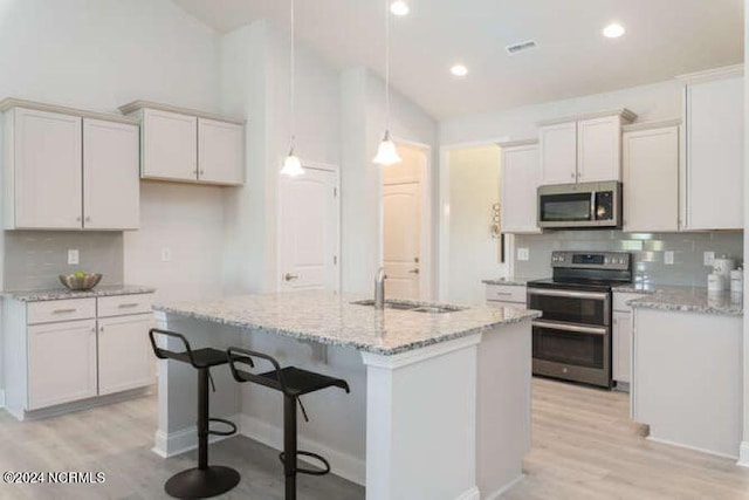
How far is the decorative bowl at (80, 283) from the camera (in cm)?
403.9
